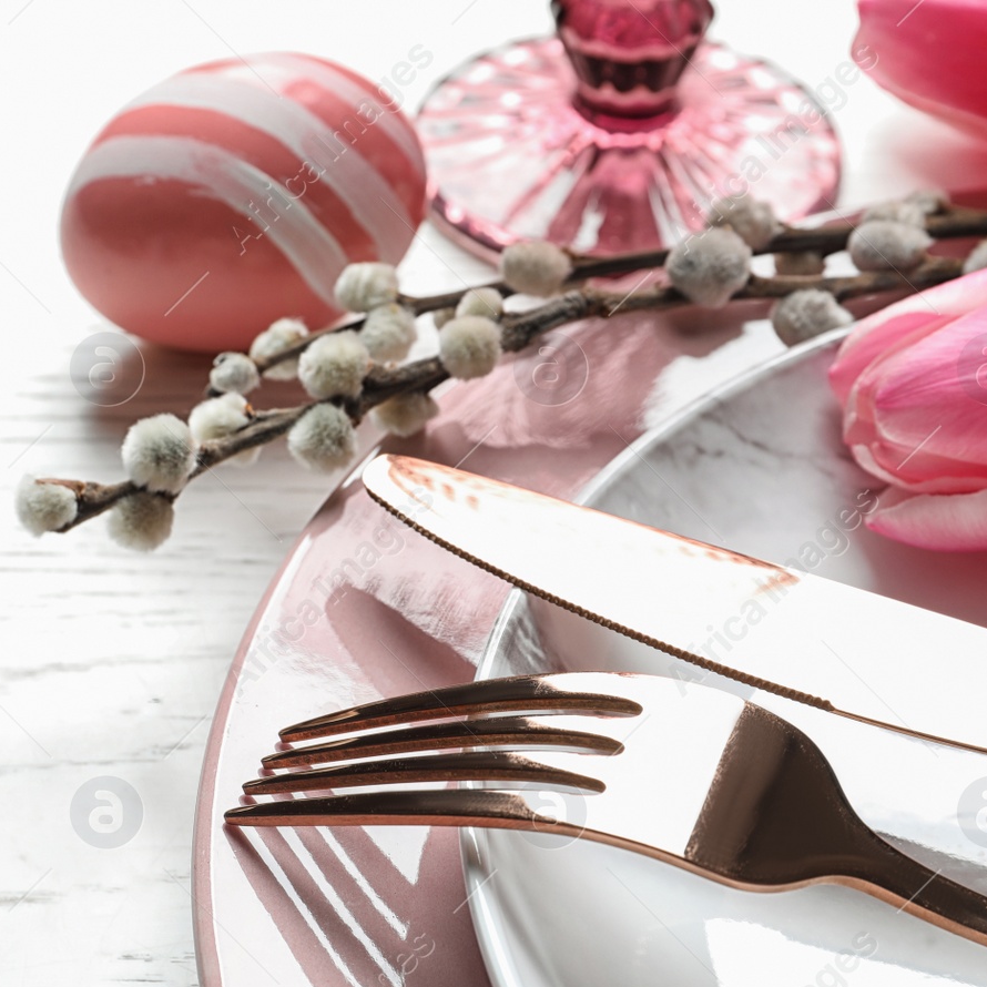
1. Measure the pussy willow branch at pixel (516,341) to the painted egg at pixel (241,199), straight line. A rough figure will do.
I get 5 cm.
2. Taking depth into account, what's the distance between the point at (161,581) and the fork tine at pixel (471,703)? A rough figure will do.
Approximately 9 cm.
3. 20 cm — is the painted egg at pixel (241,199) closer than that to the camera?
no
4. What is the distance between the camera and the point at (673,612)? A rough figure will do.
Around 23 cm.
